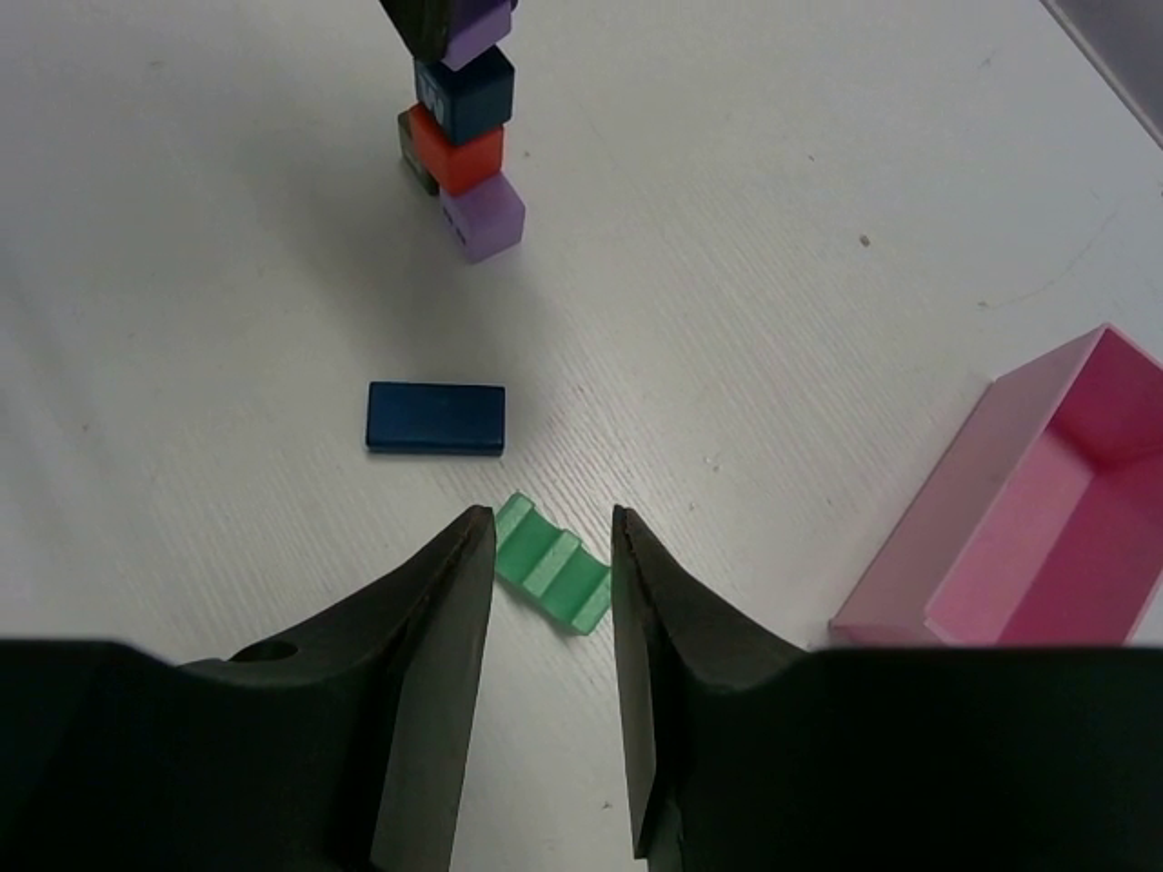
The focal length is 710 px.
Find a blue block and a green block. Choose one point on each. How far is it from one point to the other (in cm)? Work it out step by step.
Blue block: pixel (413, 418), depth ≈ 31.2 cm
Green block: pixel (542, 558), depth ≈ 29.0 cm
Gap across the image ≈ 8.2 cm
Depth gap = 31.2 − 29.0 = 2.2 cm
Straight-line distance = √(gap across the image² + depth gap²) = √(8.2² + 2.2²) = 8.5 cm
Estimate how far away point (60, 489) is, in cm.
29.7
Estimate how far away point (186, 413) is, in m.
0.31
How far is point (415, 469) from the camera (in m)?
0.32
